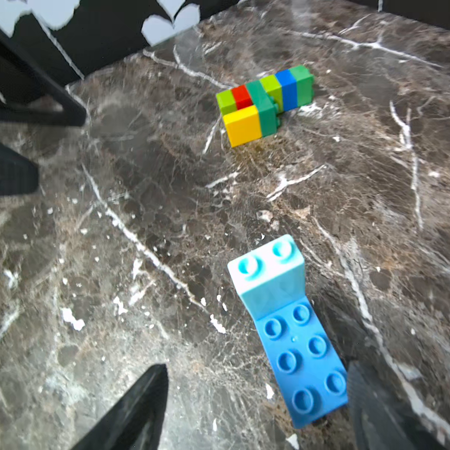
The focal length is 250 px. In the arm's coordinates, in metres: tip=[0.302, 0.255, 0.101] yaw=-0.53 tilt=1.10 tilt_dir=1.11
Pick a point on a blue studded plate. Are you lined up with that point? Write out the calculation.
Blue studded plate: pixel (301, 359)
Where the gripper would land, going straight down: (272, 399)
Offset right in the image ≈ 0.019 m
Offset up in the image ≈ 0.011 m
Image right, in the arm's axes = (cos(yaw), sin(yaw)) = (cos(-0.53), sin(-0.53)) = (0.863, -0.506)
Image up, in the arm's axes = (-sin(yaw), cos(yaw)) = (0.506, 0.863)
Move = offset right × image right + offset up × image up = 0.019 × (0.863, -0.506) + 0.011 × (0.506, 0.863) = (0.022, 0.000) m
Goal = tip + move = (0.302, 0.255) + (0.022, 0.000) = (0.324, 0.255) m
Distance to move = √(0.022² + 0.000²) = 0.022 m
Lined up (within 0.02 m)? 0.022 ≥ 0.02, so no
